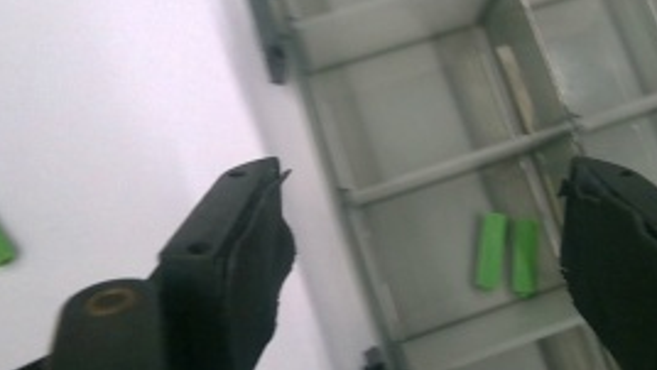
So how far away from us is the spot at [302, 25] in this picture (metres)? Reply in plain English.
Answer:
The spot at [302, 25] is at a depth of 0.143 m.
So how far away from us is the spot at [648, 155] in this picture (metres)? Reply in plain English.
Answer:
The spot at [648, 155] is at a depth of 0.175 m.
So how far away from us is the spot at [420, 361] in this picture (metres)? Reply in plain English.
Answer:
The spot at [420, 361] is at a depth of 0.145 m.
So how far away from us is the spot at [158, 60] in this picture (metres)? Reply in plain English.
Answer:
The spot at [158, 60] is at a depth of 0.188 m.
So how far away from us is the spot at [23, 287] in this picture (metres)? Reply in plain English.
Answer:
The spot at [23, 287] is at a depth of 0.184 m.
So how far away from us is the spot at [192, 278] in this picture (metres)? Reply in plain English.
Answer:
The spot at [192, 278] is at a depth of 0.069 m.
